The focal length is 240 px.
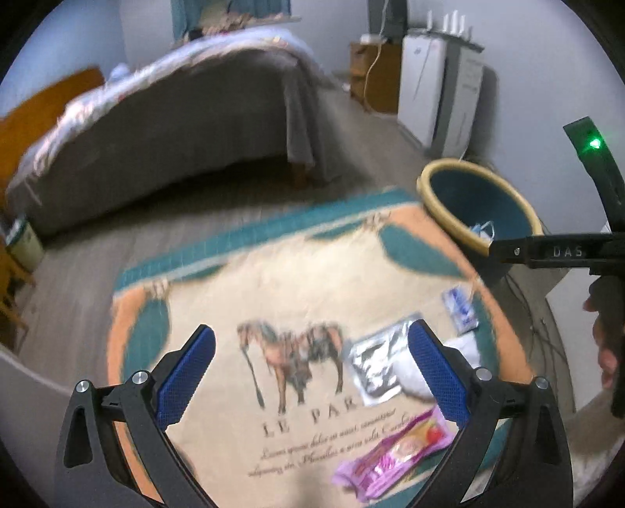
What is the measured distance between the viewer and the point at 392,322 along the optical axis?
0.248 m

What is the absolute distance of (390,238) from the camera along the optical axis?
318mm

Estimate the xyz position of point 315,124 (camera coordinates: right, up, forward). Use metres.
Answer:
(0.007, 0.388, 0.623)

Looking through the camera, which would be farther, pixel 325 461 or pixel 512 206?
pixel 512 206

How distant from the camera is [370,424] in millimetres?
183

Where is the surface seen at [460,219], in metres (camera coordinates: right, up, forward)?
(0.349, 0.093, 0.487)

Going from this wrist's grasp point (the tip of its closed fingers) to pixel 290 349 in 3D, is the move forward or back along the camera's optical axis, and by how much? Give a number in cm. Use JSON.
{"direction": "forward", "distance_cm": 10.9}

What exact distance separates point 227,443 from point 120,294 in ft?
0.866

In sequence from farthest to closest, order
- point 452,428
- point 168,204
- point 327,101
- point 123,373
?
1. point 327,101
2. point 168,204
3. point 123,373
4. point 452,428

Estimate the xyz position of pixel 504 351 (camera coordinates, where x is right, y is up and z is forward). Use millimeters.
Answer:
(223, -108, 199)

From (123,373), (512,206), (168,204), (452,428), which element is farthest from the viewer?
(168,204)

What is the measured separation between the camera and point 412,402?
7.51 inches

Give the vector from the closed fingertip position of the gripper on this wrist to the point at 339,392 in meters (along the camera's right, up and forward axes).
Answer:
(0.026, -0.095, 0.078)

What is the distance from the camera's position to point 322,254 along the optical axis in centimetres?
31.1

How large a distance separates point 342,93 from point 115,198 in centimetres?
189.4

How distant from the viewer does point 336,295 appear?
0.276 metres

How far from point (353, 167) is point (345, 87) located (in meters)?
1.645

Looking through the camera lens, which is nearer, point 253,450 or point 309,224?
point 253,450

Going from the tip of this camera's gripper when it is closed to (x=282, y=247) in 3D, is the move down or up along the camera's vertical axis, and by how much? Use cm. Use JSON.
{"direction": "up", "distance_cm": 4.9}

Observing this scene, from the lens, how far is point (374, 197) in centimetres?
36.6

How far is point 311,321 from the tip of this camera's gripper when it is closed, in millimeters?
132

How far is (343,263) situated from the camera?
0.301 meters

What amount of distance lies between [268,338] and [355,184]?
68.0 centimetres

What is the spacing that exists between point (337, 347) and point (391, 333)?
59mm

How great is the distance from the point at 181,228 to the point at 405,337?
731mm

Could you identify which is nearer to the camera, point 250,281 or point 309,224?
point 250,281

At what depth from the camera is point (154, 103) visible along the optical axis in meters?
0.496
